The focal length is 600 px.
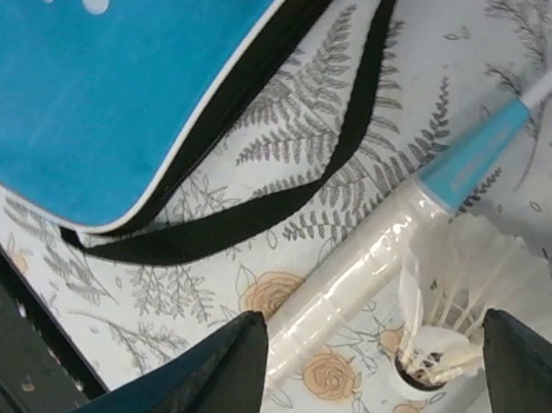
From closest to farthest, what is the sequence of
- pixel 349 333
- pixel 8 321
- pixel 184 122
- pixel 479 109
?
pixel 479 109
pixel 184 122
pixel 349 333
pixel 8 321

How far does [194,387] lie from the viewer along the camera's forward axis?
0.310 feet

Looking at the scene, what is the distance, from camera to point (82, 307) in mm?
321

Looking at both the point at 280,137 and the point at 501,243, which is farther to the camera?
the point at 280,137

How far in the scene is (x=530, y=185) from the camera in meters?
0.237

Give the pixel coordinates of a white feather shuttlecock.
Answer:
(462, 307)

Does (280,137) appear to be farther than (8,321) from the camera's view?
No

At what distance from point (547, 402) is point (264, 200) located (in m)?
0.196

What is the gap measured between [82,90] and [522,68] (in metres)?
0.180

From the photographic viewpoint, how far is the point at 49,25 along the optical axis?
0.263 metres

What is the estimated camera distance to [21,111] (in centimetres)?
27.6

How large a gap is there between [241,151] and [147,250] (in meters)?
0.064

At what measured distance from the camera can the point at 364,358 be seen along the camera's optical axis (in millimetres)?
283

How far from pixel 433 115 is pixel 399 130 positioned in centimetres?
1.6

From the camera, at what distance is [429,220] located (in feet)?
0.759

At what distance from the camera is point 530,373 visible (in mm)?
94

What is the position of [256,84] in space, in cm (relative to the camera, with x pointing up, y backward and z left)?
(4.9, -25.1, 0.7)

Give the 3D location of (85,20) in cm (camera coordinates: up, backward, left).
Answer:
(7.4, -25.9, 7.4)
